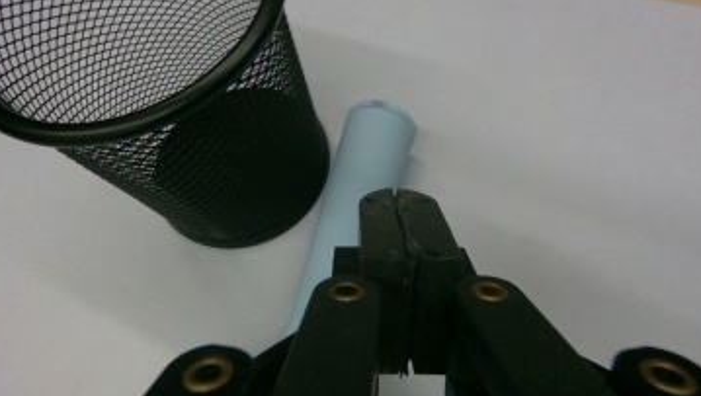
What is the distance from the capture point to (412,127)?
176 millimetres

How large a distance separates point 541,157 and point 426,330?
0.449 feet

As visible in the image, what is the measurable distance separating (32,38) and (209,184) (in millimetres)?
69

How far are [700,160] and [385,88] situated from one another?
14.3cm

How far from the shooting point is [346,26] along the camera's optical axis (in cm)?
23.4

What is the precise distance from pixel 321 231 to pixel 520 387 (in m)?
0.126

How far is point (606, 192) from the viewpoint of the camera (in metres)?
0.178

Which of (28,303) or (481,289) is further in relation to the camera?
(28,303)

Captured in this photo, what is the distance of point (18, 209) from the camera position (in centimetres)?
20.6

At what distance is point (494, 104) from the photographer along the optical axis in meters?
0.201

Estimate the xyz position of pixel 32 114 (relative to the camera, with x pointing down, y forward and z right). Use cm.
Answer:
(-2.4, 12.3, -9.2)

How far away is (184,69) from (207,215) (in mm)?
67

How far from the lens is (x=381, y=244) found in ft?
0.260

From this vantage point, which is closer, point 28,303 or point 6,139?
point 28,303

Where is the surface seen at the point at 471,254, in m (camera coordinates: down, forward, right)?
(0.023, 0.173, 0.050)

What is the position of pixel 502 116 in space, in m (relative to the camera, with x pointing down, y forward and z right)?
(-0.039, 0.198, 0.072)

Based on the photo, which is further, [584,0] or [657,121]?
[584,0]

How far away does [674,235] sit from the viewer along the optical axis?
0.168 m

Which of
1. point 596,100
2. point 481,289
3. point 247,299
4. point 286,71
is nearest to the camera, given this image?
point 481,289

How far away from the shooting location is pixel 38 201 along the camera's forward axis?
0.678 feet

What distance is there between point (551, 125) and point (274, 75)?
135mm

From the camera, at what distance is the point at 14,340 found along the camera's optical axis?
0.587 ft

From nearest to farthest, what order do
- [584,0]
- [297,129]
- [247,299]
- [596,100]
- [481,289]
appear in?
1. [481,289]
2. [297,129]
3. [247,299]
4. [596,100]
5. [584,0]
